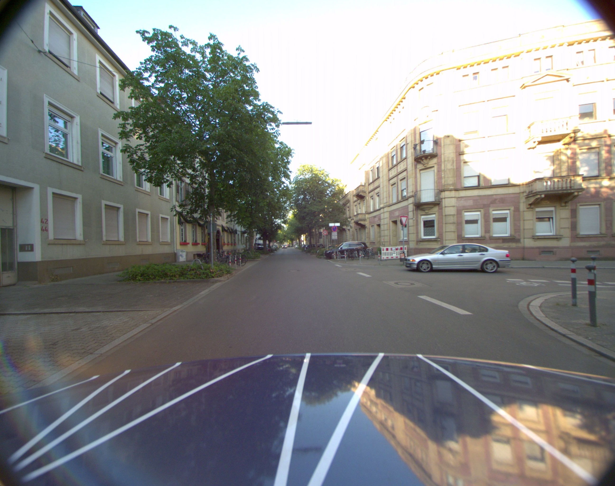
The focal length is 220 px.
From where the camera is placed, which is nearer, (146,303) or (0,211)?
(146,303)

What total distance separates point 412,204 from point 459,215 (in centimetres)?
327

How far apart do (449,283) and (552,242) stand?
11.9 m

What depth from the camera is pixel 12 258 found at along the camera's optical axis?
26.8 ft

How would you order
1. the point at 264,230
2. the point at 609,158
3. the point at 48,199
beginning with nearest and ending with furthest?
the point at 48,199, the point at 609,158, the point at 264,230

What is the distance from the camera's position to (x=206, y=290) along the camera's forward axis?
27.6ft

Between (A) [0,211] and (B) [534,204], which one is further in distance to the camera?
(B) [534,204]

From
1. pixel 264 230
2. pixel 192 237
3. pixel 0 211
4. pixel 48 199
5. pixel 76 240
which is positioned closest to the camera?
pixel 0 211

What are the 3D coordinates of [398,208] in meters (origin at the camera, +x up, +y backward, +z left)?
(3.37, -19.94, -8.31)

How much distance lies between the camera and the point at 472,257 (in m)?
9.96

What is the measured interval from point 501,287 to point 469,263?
2.56 metres

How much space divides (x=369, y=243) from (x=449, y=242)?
11.8 m

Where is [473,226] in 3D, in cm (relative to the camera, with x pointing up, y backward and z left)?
(132, -1553, -1185)

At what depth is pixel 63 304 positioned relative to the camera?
626 centimetres

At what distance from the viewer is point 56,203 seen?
914 centimetres

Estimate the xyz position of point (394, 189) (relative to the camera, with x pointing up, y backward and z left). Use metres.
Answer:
(5.44, -21.00, -8.32)

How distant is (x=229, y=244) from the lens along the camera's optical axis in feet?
117

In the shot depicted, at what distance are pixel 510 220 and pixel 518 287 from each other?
10129 millimetres

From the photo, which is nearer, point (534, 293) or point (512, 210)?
point (534, 293)

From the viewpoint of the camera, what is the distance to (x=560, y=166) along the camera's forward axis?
45.0 ft

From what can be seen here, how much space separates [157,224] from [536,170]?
1042 inches

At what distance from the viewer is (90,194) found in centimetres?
1055

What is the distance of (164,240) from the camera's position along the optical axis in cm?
1706
